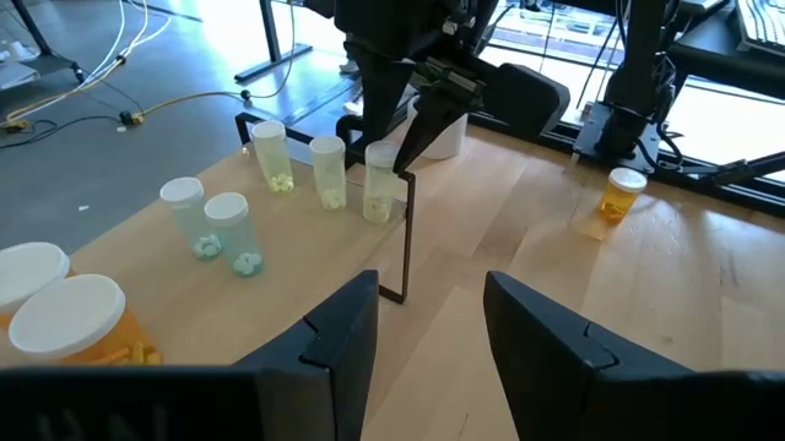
[INFO] lateral move to align with the white cap @ (69, 316) (mm; count right as positive): -171
[INFO] Wrist image vertical direction from the gripper axis for the white cap @ (69, 316): down
[INFO] the white cap @ (69, 316) approach depth from fingertips (mm): 69
